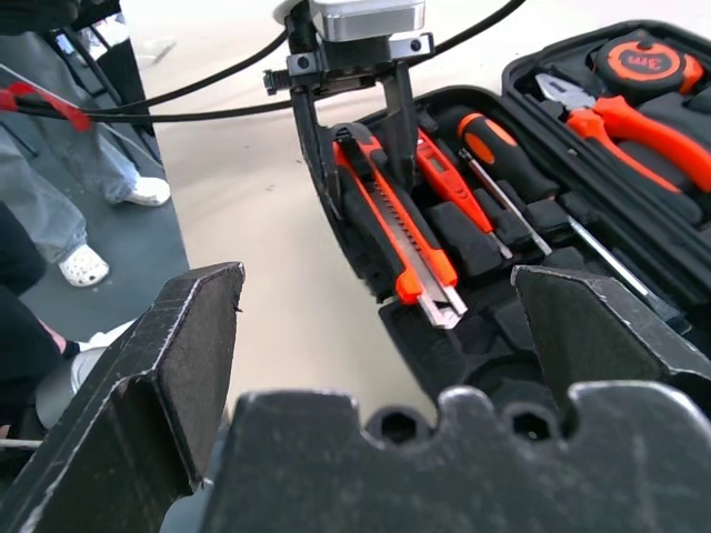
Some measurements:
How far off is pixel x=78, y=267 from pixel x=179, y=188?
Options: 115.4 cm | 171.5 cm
115.4 cm
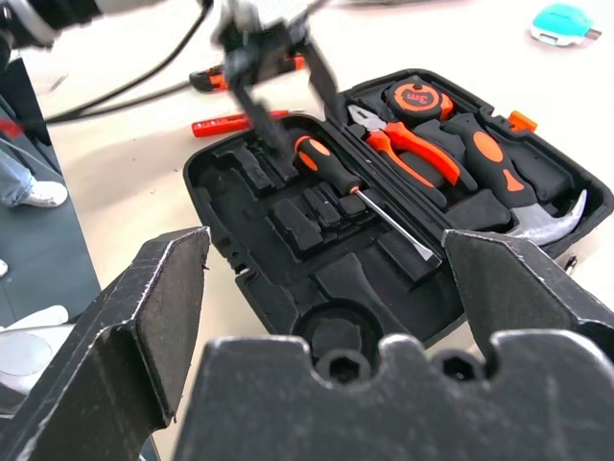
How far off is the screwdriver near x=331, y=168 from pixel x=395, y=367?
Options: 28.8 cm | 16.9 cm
28.8 cm
